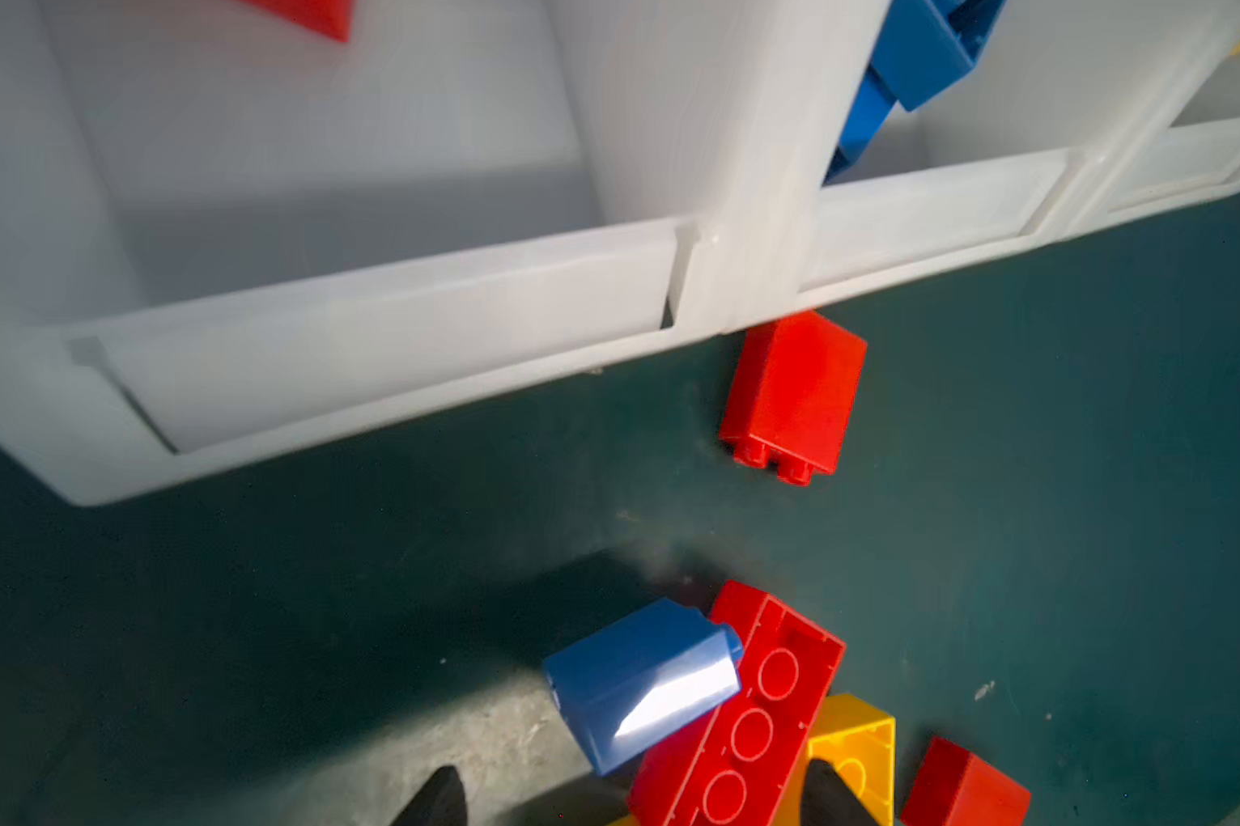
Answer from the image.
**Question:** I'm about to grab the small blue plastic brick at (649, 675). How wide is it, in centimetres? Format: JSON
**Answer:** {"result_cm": 2.8}

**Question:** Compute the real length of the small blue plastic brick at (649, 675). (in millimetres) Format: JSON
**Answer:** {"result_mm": 41}

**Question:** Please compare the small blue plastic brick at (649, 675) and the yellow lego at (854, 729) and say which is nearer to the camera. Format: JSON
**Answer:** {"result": "small blue plastic brick"}

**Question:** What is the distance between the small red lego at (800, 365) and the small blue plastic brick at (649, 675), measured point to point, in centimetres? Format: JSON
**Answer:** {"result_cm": 8.6}

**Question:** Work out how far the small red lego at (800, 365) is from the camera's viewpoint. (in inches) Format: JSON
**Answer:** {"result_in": 5.9}

